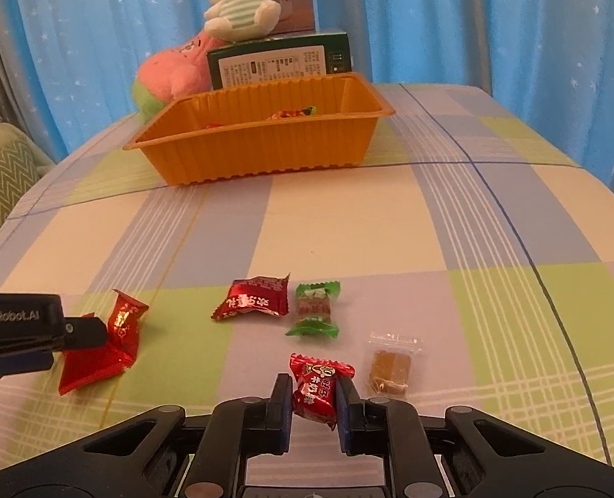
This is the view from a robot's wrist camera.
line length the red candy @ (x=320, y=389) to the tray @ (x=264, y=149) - 0.282 metres
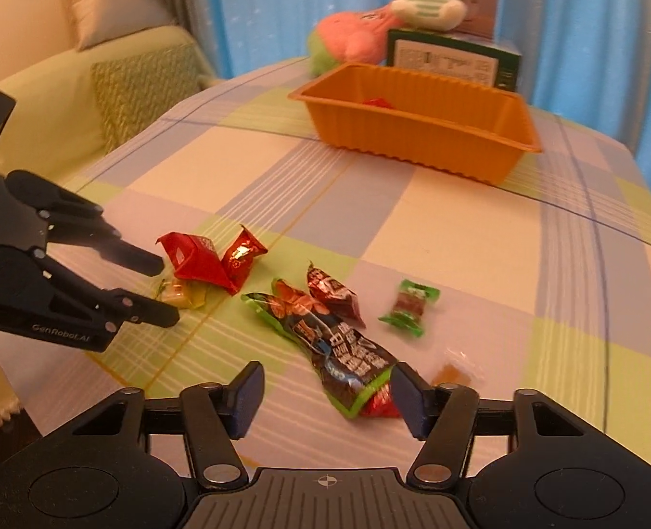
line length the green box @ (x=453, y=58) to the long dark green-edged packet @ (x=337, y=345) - 0.451 metres
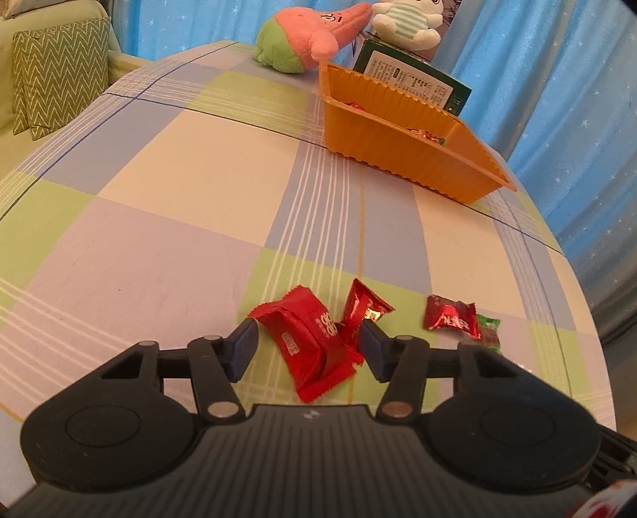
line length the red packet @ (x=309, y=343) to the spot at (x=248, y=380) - 0.040 metres
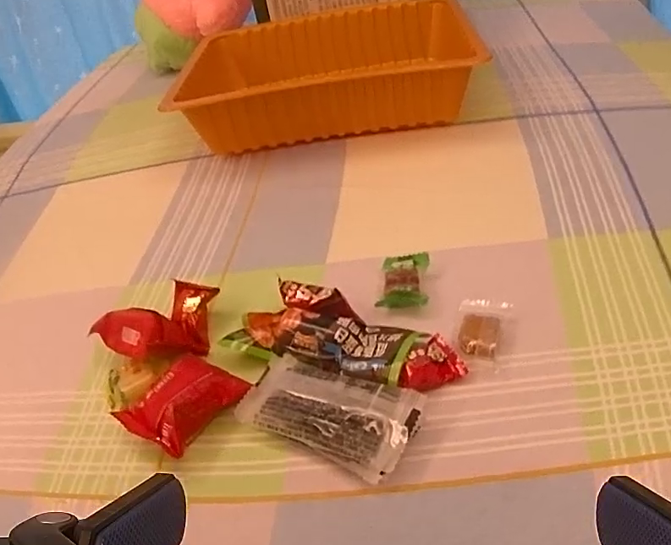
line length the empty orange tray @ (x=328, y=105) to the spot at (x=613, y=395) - 0.326 metres
